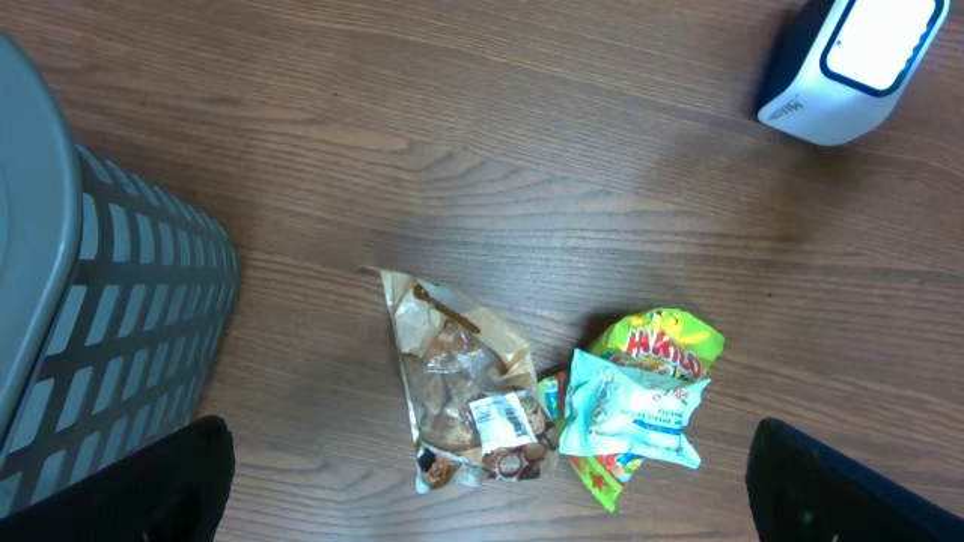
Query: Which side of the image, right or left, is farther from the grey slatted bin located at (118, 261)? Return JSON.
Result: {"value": "right"}
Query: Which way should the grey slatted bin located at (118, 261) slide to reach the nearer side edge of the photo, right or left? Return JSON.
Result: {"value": "left"}
